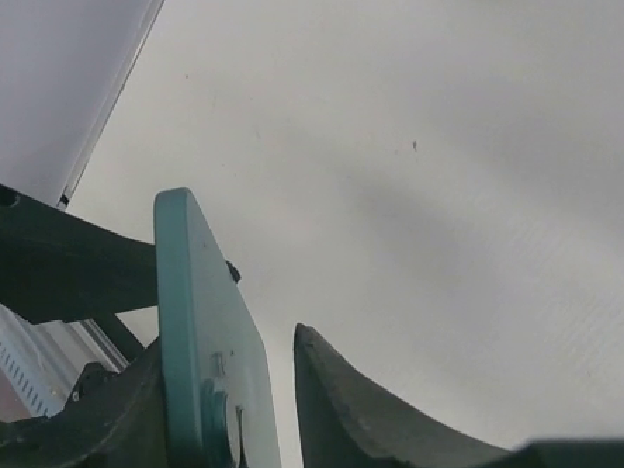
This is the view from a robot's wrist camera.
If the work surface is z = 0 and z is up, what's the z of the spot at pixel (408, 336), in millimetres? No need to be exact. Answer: Its height is 0 millimetres.
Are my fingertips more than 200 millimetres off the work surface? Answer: yes
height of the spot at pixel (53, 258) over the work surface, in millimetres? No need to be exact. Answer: It's 269 millimetres up.
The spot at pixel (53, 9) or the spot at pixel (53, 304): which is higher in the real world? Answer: The spot at pixel (53, 304) is higher.
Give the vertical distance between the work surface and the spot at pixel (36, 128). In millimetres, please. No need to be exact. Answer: It's 18 millimetres up.
